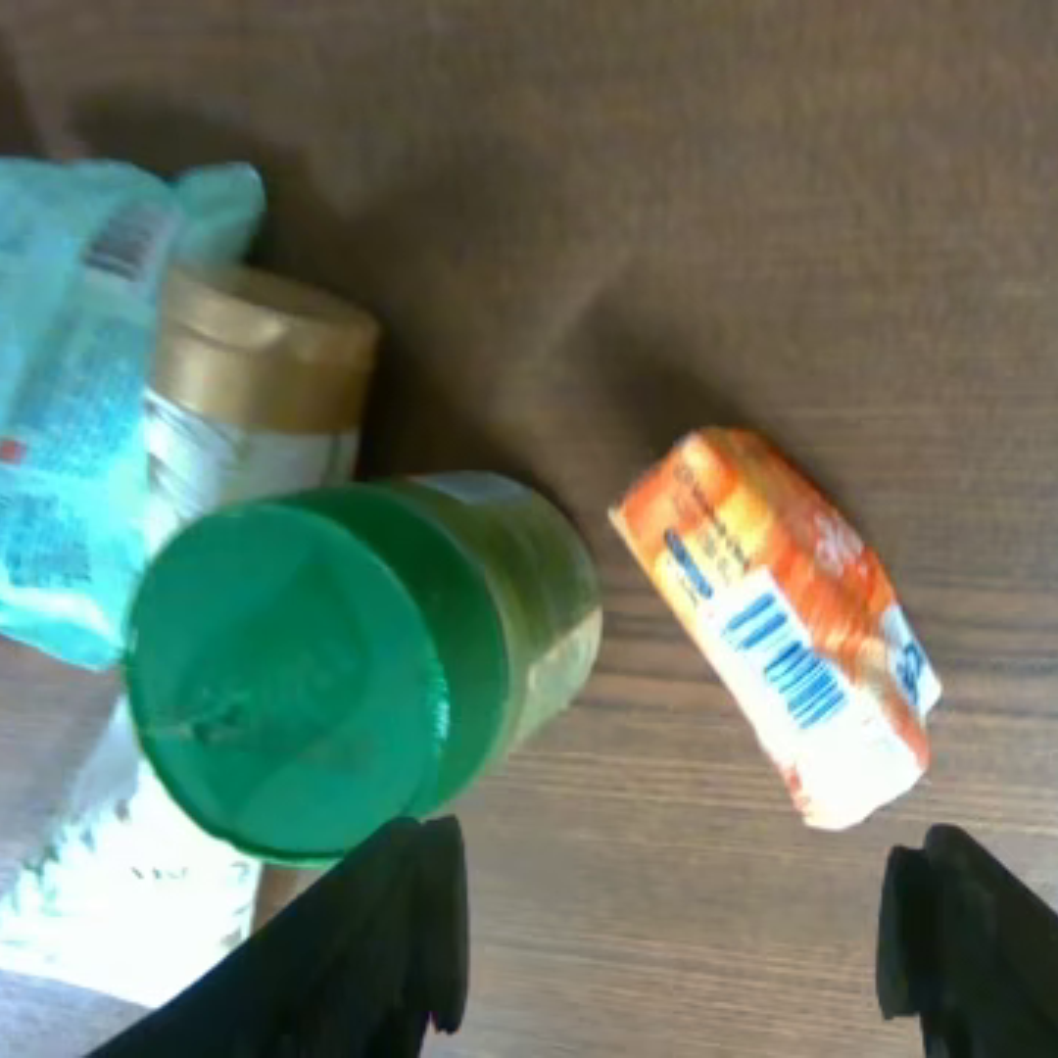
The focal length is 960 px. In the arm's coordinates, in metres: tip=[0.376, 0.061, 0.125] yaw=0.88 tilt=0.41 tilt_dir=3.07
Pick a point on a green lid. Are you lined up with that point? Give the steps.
Green lid: at (283, 674)
Where the gripper would land: (775, 677)
Offset right in the image ≈ -0.081 m
Offset up in the image ≈ 0.002 m
Image right, in the arm's axes = (cos(yaw), sin(yaw)) = (cos(0.88), sin(0.88)) = (0.637, 0.771)
Image up, in the arm's axes = (-sin(yaw), cos(yaw)) = (-0.771, 0.637)
Move = offset right × image right + offset up × image up = -0.081 × (0.637, 0.771) + 0.002 × (-0.771, 0.637) = (-0.053, -0.061) m
Goal = tip + move = (0.376, 0.061) + (-0.053, -0.061) = (0.323, 0.000) m
Distance to move = √((-0.053)² + (-0.061)²) = 0.081 m
Lined up (within 0.02 m)? 0.081 ≥ 0.02, so no
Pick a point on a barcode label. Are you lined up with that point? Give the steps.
Barcode label: at (753, 621)
Where the gripper would land: (775, 677)
Offset right in the image ≈ -0.003 m
Offset up in the image ≈ 0.010 m
Image right, in the arm's axes = (cos(yaw), sin(yaw)) = (cos(0.88), sin(0.88)) = (0.637, 0.771)
Image up, in the arm's axes = (-sin(yaw), cos(yaw)) = (-0.771, 0.637)
Move = offset right × image right + offset up × image up = -0.003 × (0.637, 0.771) + 0.010 × (-0.771, 0.637) = (-0.010, 0.004) m
Goal = tip + move = (0.376, 0.061) + (-0.010, 0.004) = (0.366, 0.065) m
Distance to move = √((-0.010)² + 0.004²) = 0.011 m
Lined up (within 0.02 m)? 0.011 < 0.02, so yes
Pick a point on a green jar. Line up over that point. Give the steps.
Green jar: at (362, 645)
Where the gripper would land: (775, 677)
Offset right in the image ≈ -0.065 m
Offset up in the image ≈ 0.008 m
Image right, in the arm's axes = (cos(yaw), sin(yaw)) = (cos(0.88), sin(0.88)) = (0.637, 0.771)
Image up, in the arm's axes = (-sin(yaw), cos(yaw)) = (-0.771, 0.637)
Move = offset right × image right + offset up × image up = -0.065 × (0.637, 0.771) + 0.008 × (-0.771, 0.637) = (-0.048, -0.045) m
Goal = tip + move = (0.376, 0.061) + (-0.048, -0.045) = (0.328, 0.016) m
Distance to move = √((-0.048)² + (-0.045)²) = 0.066 m
Lined up before the move (within 0.02 m)? 0.066 ≥ 0.02, so no
